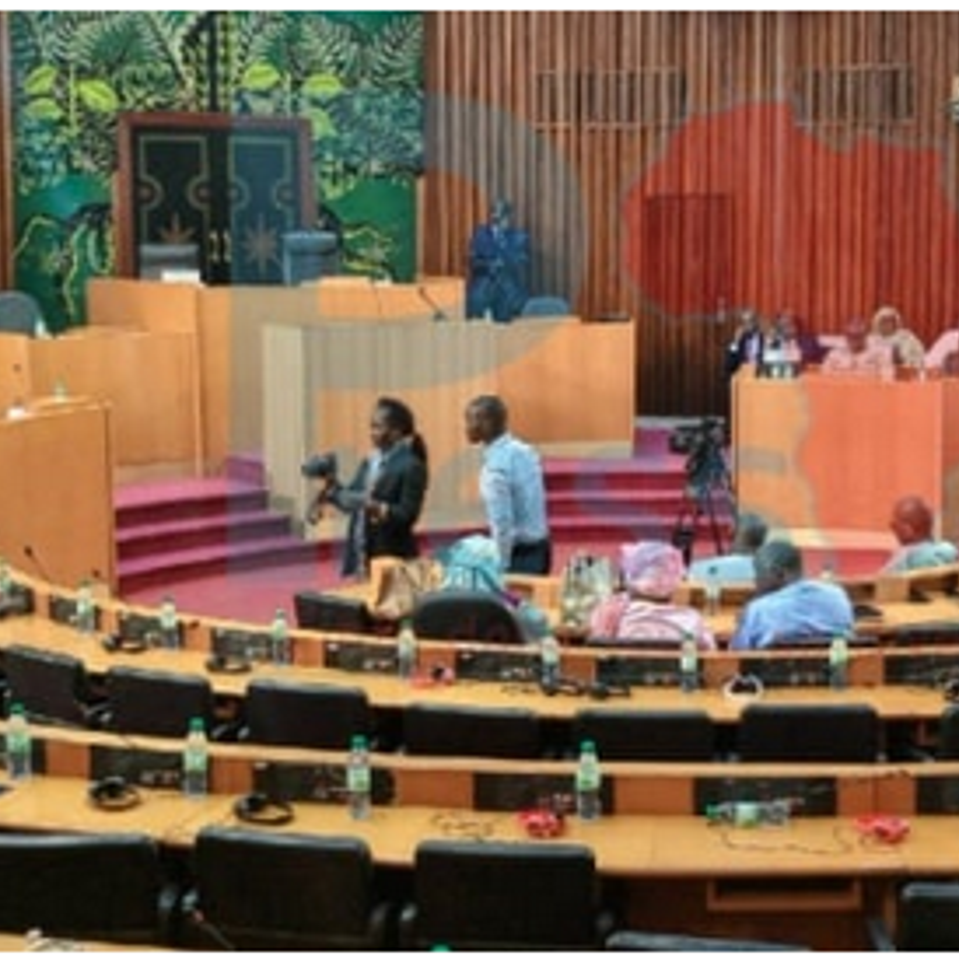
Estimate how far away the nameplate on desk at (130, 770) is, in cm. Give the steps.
Opposite edges: (90, 764), (182, 771)
Real span ≈ 25.7 cm
Span in the image = sqrt((182 - 90)^2 + (771 - 764)^2) = 92 px
Focal length ≈ 2050 px
Distance from the camera = focal length * real span / span in the image = 2050 * 25.7 / 92 = 572.7 cm
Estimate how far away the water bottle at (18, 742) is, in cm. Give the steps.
Opposite edges: (16, 703), (20, 780)
Real span ≈ 22.0 cm
Span in the image = sqrt((20 - 16)^2 + (780 - 703)^2) = 77 px
Distance from the camera = focal length * real span / span in the image = 2050 * 22.0 / 77 = 585.7 cm
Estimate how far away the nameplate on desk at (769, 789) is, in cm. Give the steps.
Opposite edges: (693, 796), (836, 796)
Real span ≈ 37.9 cm
Span in the image = 836 - 693 = 143 px
Distance from the camera = focal length * real span / span in the image = 2050 * 37.9 / 143 = 543.3 cm
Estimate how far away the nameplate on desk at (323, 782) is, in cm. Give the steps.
Opposite edges: (252, 780), (394, 787)
Real span ≈ 38.8 cm
Span in the image = sqrt((394 - 252)^2 + (787 - 780)^2) = 142 px
Distance from the camera = focal length * real span / span in the image = 2050 * 38.8 / 142 = 560.1 cm
